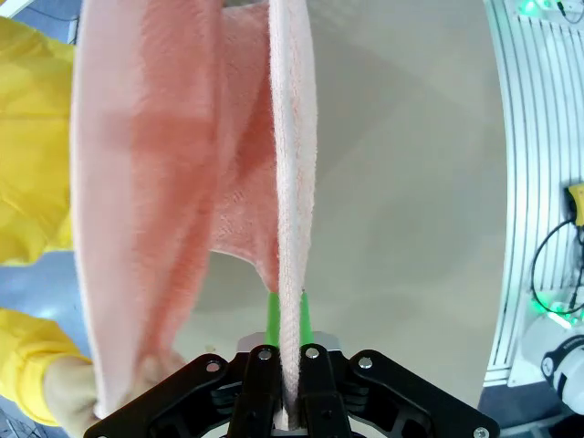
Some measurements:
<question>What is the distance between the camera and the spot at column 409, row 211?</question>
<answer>46.0cm</answer>
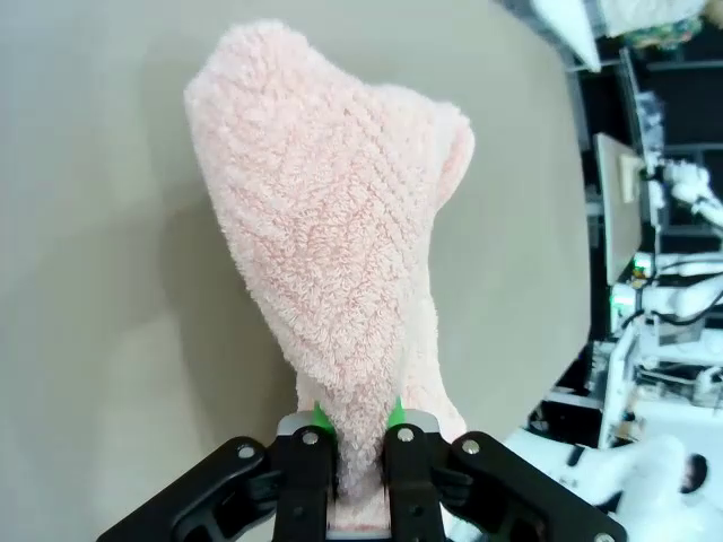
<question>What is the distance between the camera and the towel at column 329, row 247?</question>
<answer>10.7cm</answer>
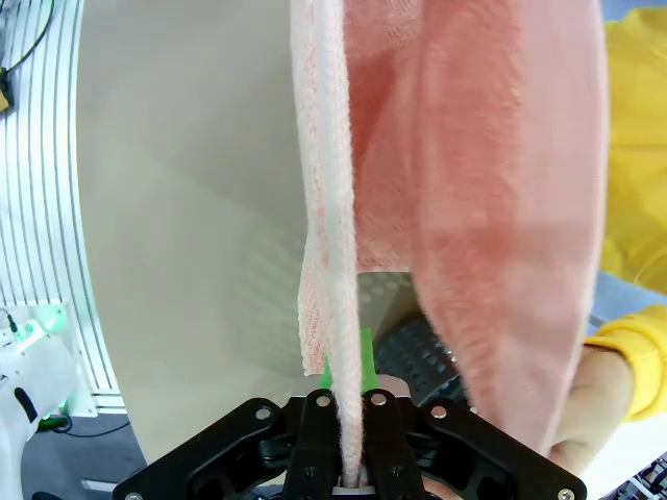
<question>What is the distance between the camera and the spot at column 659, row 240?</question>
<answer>29.9cm</answer>
